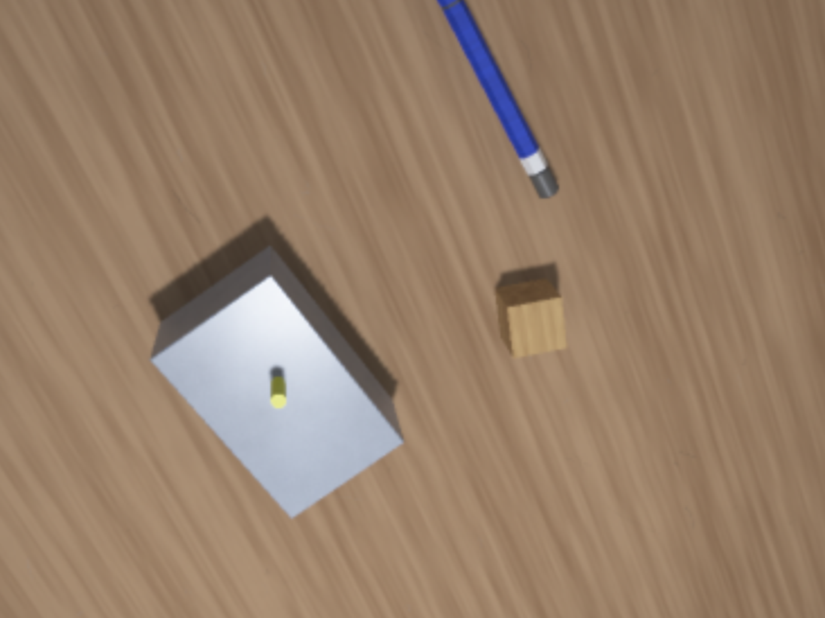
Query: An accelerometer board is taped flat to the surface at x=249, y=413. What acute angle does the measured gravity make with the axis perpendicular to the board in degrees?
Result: about 0°
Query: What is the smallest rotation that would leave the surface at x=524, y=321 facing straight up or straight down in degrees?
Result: about 0°
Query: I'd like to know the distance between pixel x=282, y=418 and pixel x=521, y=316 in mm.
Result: about 109 millimeters
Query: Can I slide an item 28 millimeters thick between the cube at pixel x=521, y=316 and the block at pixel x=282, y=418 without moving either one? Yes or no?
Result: yes
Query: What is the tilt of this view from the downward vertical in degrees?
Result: about 23°
